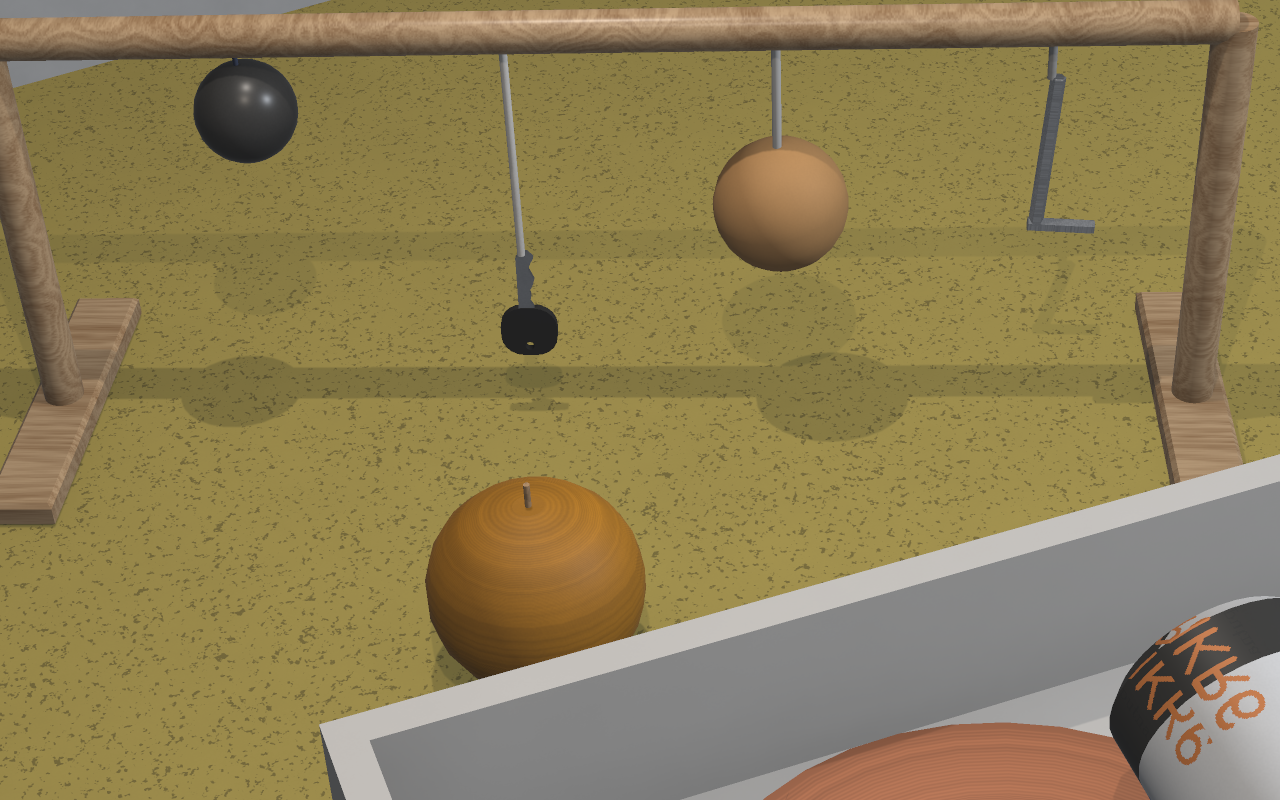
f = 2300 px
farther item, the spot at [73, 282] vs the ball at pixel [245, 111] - The spot at [73, 282].
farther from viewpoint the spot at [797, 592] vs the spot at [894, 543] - The spot at [894, 543].
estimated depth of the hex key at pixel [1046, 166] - 0.94 metres.
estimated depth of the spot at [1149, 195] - 1.16 metres.
